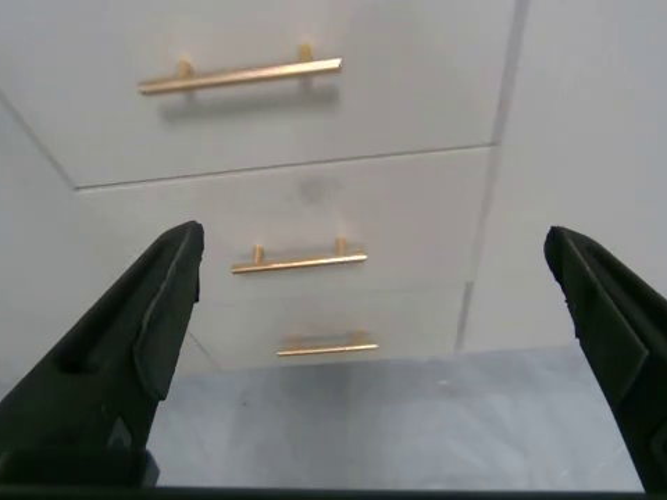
> closer one? point column 317, row 252 / point column 266, row 82
Point column 266, row 82
> how far away is point column 18, row 109 from the camera in this shot
[cm] No need to be exact.
Around 38cm
> depth of point column 378, row 67
[cm] No need to be exact.
Around 37cm
> What's the camera's distance to point column 402, row 332, in cm? No need to be exact.
Around 71cm
> please estimate depth for point column 493, row 375
[cm] No need to be exact.
Around 86cm
> Tell me the distance from the camera to point column 241, row 404. [cm] No need to be exact.
Around 89cm
> What distance is there between point column 266, row 82 and point column 402, row 332, in cm? No need to be exact.
Around 45cm
